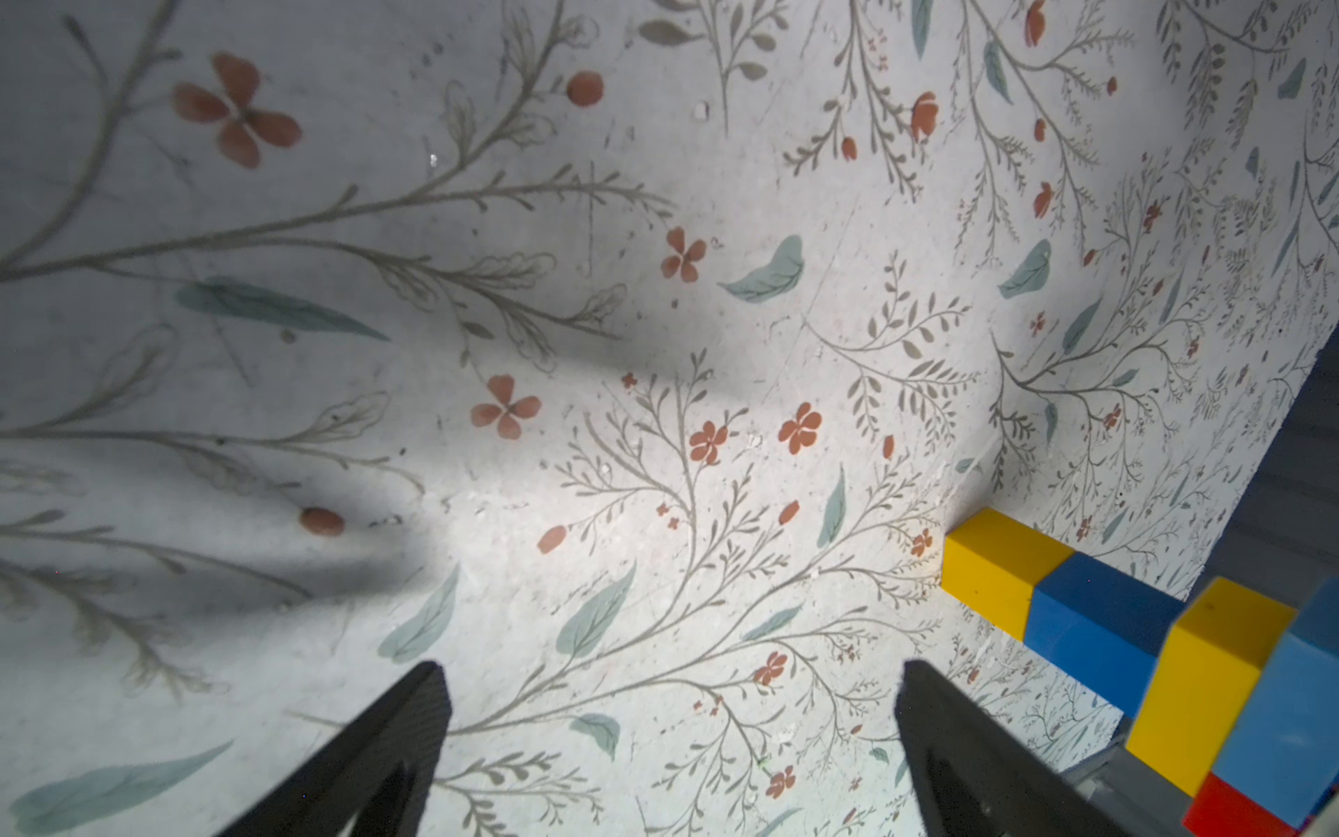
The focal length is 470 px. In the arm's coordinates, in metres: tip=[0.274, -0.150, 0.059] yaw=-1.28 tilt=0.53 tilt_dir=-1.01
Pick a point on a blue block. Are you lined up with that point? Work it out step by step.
Blue block: pixel (1086, 623)
Spot straight below the gripper: (592, 564)
Error right in the picture ≈ 0.171 m
Error up in the picture ≈ -0.048 m
Picture right, in the arm's axes = (cos(yaw), sin(yaw)) = (cos(-1.28), sin(-1.28)) = (0.287, -0.958)
Picture up, in the arm's axes = (-sin(yaw), cos(yaw)) = (0.958, 0.287)
Move = error right * picture right + error up * picture up = 0.171 * (0.287, -0.958) + (-0.048) * (0.958, 0.287) = (0.003, -0.178) m
Goal = tip + move = (0.274, -0.150) + (0.003, -0.178) = (0.277, -0.328) m
Length of the move = sqrt(0.003^2 + (-0.178)^2) = 0.178 m
Lined up (within 0.02 m)? 0.178 >= 0.02, so no
